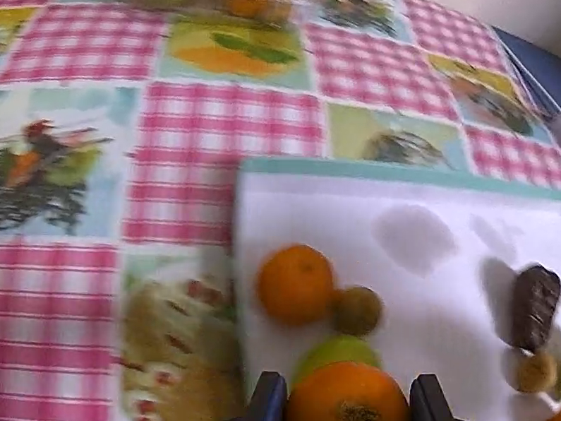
measured depth of the orange @ (294,277) (millimeters) ... 192
direct distance the orange @ (294,277)–the dark brown fruit @ (357,309) (millimeters) ... 36
width of the orange @ (294,277) in scene (millimeters) ... 36
